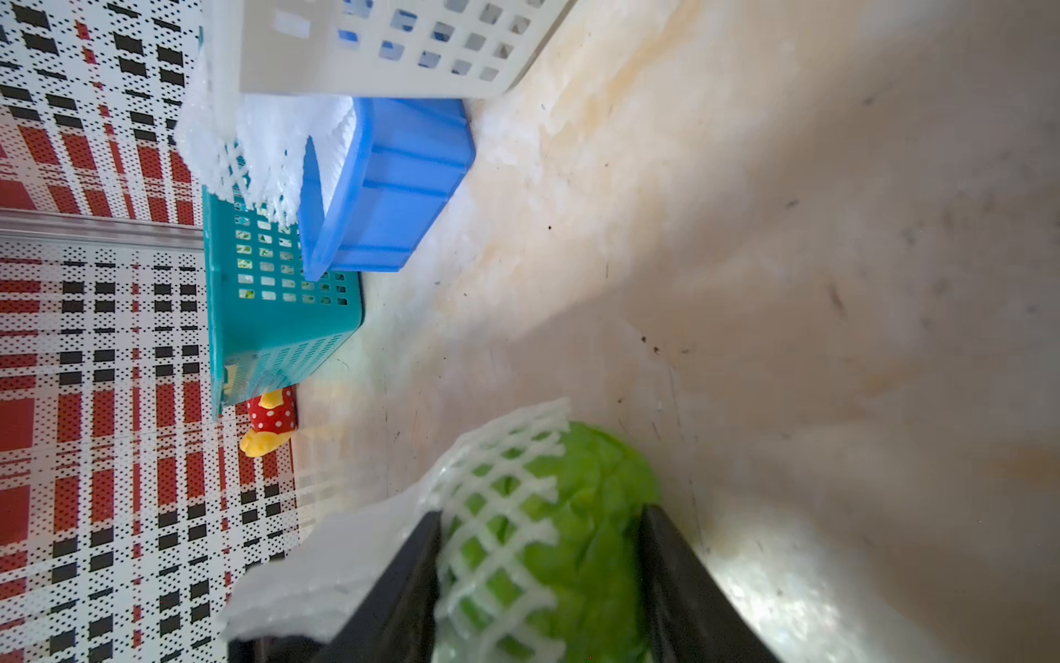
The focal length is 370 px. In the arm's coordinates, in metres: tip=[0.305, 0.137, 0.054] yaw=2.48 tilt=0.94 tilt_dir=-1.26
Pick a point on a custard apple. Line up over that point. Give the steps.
Custard apple: at (602, 517)
Spot straight below the gripper: (536, 537)
Gap right in the image ≈ 0.018 m
Gap up in the image ≈ 0.011 m
Image right, in the arm's axes = (cos(yaw), sin(yaw)) = (cos(2.48), sin(2.48)) = (-0.789, 0.614)
Image up, in the arm's axes = (-sin(yaw), cos(yaw)) = (-0.614, -0.789)
Move = gap right × image right + gap up × image up = 0.018 × (-0.789, 0.614) + 0.011 × (-0.614, -0.789) = (-0.021, 0.002) m
New position = tip + move = (0.305, 0.137) + (-0.021, 0.002) = (0.284, 0.139) m
Length of the move = √((-0.021)² + 0.002²) = 0.021 m
Lined up to begin with (within 0.02 m)? 0.021 ≥ 0.02, so no
